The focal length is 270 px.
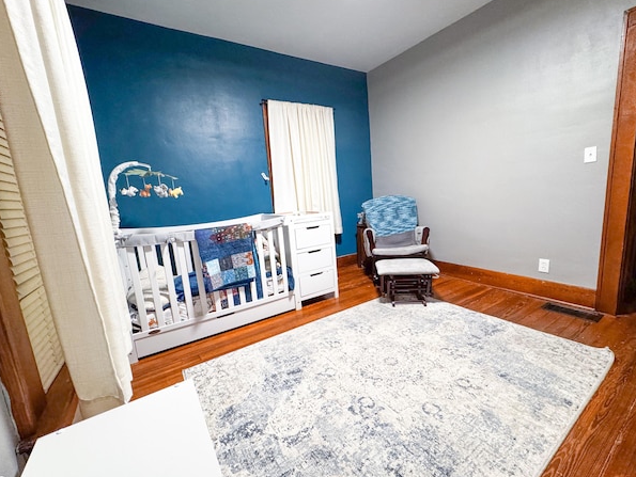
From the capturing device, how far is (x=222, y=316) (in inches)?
81.1

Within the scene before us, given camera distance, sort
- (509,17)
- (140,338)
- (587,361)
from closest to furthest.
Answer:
(587,361)
(140,338)
(509,17)

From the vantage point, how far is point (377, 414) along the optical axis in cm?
120

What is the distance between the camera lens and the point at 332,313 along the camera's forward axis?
2.27 m

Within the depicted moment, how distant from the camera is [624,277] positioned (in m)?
1.89

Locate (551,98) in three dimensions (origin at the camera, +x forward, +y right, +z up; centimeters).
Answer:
(206, 178, 107)

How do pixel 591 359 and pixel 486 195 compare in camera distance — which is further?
pixel 486 195

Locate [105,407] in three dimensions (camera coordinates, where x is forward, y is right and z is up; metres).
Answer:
(0.79, -0.62, -0.49)

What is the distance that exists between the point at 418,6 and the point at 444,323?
102 inches

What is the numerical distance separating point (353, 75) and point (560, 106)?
2.25 metres

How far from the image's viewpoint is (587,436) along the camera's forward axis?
1.03m

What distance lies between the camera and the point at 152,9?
2.11 m

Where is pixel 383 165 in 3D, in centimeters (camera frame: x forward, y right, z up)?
(356, 86, 96)

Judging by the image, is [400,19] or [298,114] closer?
[400,19]

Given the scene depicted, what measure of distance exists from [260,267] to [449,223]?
206 centimetres

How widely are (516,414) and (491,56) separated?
271cm

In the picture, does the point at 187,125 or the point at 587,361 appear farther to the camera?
the point at 187,125

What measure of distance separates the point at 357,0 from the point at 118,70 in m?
2.01

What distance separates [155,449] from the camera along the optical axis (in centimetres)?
54

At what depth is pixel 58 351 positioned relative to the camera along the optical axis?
3.51 ft

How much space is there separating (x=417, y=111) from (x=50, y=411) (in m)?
3.50

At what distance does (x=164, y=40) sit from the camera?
2.36 m

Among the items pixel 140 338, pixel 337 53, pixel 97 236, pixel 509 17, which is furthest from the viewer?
pixel 337 53
